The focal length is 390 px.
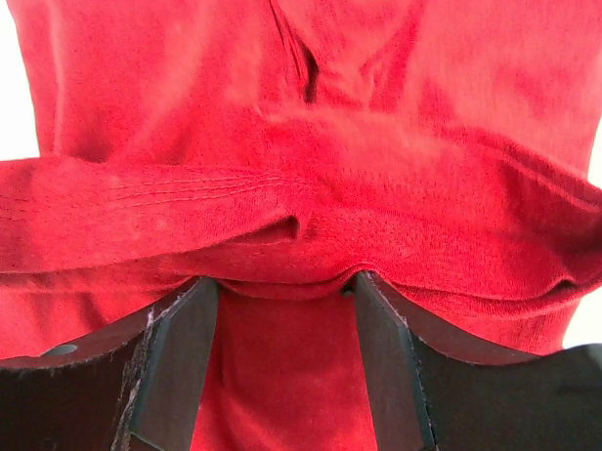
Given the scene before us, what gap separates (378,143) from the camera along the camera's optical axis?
0.450 feet

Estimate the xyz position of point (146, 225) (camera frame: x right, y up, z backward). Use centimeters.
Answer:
(-5.1, 0.0, -12.8)

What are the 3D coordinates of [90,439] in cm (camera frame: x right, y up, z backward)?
(-3.5, -3.5, -6.2)

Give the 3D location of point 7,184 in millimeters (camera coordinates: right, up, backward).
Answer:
(-99, 14, -128)

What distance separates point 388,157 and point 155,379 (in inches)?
3.95

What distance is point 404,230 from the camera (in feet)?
0.44

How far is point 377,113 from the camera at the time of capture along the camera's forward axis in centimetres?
14.1

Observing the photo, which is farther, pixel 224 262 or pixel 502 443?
pixel 224 262

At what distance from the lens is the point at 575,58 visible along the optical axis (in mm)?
141

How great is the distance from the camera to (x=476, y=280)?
135 millimetres

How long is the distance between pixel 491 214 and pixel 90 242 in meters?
0.14

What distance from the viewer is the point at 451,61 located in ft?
0.46

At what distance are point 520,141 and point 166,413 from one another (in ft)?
0.47

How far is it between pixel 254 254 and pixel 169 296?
0.03m

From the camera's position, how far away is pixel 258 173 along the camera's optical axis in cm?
13.3

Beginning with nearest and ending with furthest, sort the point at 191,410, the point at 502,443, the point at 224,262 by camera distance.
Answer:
the point at 502,443 < the point at 191,410 < the point at 224,262

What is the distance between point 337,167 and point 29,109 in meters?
0.12

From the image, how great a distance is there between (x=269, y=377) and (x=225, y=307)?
31 millimetres

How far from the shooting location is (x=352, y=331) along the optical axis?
0.14 m

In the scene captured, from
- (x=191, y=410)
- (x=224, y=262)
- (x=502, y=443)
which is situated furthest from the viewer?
(x=224, y=262)

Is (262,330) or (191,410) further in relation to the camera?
(262,330)

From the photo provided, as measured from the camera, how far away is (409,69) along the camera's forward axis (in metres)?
0.14
